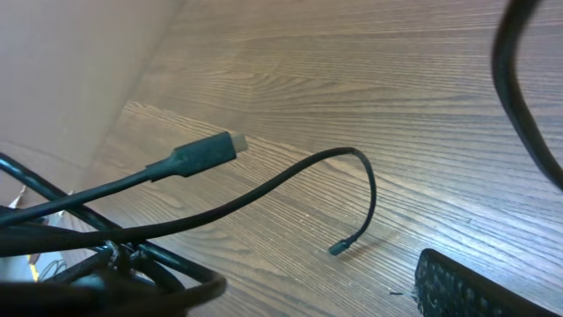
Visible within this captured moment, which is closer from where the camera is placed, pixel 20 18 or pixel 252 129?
pixel 252 129

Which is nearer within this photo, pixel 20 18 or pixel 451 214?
pixel 451 214

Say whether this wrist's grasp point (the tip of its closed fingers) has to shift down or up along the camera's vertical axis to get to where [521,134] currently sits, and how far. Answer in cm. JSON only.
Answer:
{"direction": "up", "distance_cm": 5.8}

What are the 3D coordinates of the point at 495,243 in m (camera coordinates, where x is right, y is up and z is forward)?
(0.203, -0.081, 0.266)

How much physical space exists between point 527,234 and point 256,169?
33.7 cm

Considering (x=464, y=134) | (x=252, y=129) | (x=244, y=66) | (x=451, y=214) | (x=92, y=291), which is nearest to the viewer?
(x=92, y=291)

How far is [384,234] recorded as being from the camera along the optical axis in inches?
12.64

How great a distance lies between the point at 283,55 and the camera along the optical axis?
1.756 feet

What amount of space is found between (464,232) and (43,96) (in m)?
0.925

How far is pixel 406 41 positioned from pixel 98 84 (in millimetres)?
798

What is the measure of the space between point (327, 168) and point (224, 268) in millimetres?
211

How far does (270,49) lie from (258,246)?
37.3 centimetres

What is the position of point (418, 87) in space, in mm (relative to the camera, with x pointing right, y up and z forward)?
(179, 90, 367)

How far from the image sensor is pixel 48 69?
28.16 inches

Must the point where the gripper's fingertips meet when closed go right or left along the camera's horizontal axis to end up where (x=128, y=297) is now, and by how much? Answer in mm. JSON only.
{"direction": "left", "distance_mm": 46}

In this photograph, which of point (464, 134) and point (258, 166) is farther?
point (258, 166)

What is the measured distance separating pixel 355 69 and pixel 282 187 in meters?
0.209

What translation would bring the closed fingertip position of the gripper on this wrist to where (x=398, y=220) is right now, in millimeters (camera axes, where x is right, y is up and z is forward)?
(134, -36, 224)

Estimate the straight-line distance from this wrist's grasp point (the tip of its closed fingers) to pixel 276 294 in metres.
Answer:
0.302

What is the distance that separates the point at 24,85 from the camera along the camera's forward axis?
68.9cm

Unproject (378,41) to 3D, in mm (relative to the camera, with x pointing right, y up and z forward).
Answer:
(150, 174, 429)

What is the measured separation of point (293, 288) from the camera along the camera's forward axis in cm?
35.4

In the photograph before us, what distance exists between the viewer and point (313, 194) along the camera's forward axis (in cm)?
38.9

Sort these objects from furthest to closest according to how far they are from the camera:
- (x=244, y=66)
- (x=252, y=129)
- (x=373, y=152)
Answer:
(x=244, y=66), (x=252, y=129), (x=373, y=152)

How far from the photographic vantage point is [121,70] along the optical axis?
83.6 centimetres

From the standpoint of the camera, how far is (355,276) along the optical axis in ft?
1.053

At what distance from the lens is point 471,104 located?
324 mm
